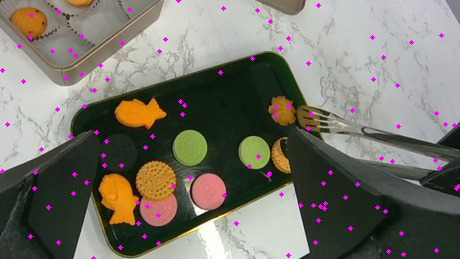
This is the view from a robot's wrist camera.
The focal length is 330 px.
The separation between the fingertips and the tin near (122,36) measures 301 mm.
